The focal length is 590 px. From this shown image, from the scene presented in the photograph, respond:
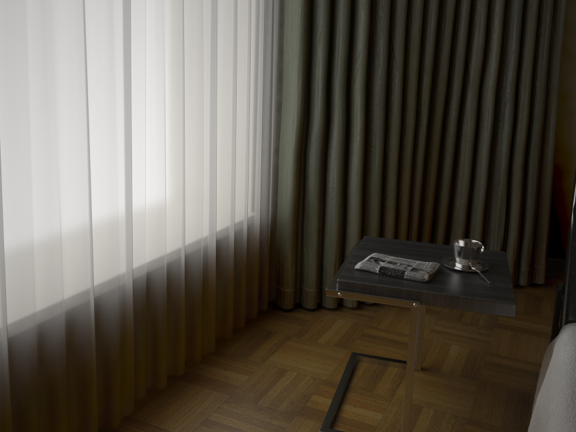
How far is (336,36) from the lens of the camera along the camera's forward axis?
2543 millimetres

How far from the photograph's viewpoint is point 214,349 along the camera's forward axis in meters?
2.35

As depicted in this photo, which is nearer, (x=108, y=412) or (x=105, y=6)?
(x=105, y=6)

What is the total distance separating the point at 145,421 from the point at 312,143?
1326 mm

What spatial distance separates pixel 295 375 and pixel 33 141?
131 cm

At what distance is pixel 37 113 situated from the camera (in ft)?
4.78

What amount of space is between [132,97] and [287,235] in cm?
116

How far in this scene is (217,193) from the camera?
90.6 inches

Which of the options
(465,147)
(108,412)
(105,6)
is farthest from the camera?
(465,147)

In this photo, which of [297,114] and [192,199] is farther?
[297,114]

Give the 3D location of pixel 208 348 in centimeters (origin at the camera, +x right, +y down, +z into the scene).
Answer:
(-31, 51, 234)

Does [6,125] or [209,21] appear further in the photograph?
[209,21]

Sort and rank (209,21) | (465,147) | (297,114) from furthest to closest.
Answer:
(465,147) > (297,114) > (209,21)

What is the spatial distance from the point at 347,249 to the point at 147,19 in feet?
4.79

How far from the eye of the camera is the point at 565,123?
3.23m

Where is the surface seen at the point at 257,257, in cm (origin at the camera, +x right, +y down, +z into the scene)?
(-13, 18, 259)

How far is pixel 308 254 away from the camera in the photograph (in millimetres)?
2784

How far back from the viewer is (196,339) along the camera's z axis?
2243 mm

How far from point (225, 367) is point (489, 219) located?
1640 millimetres

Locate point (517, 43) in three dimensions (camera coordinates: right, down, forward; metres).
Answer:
(1.14, -0.86, 2.86)

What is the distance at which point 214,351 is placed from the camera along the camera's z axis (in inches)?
92.7

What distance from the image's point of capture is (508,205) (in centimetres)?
311

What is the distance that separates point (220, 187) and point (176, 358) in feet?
2.14
